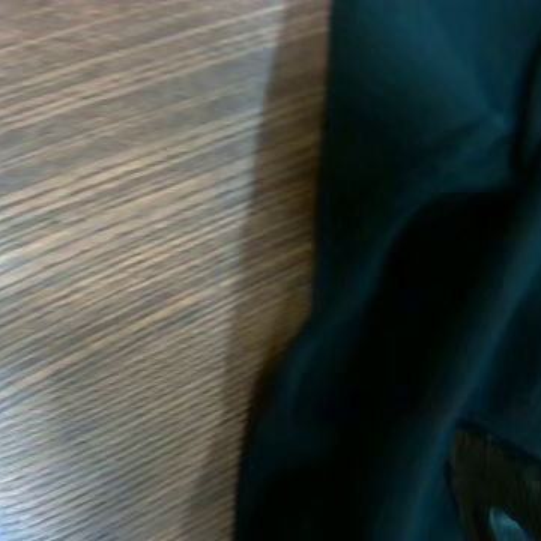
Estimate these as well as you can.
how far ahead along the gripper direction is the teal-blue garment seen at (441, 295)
62 millimetres

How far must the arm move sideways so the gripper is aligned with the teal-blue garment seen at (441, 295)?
right 71 millimetres

